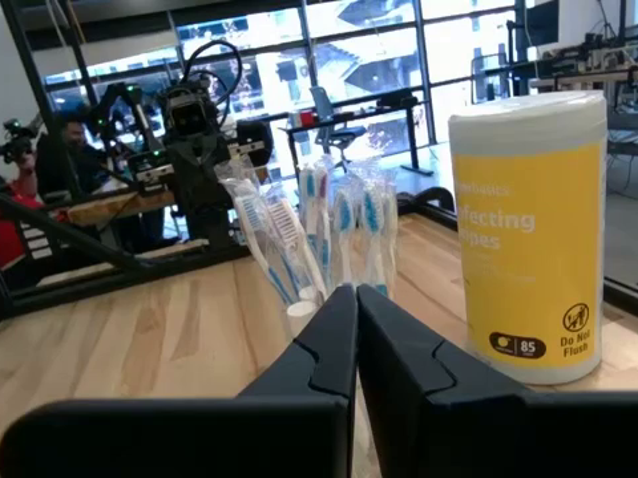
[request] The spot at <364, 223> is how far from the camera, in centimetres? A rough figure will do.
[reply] about 29 centimetres
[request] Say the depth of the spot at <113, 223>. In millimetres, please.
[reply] about 1656 millimetres
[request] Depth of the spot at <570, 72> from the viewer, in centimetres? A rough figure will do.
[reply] about 337 centimetres
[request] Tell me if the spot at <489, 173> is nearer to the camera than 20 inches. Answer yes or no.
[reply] yes
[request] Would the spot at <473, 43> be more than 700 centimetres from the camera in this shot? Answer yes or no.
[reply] no
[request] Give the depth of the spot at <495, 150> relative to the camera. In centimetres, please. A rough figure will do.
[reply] about 29 centimetres
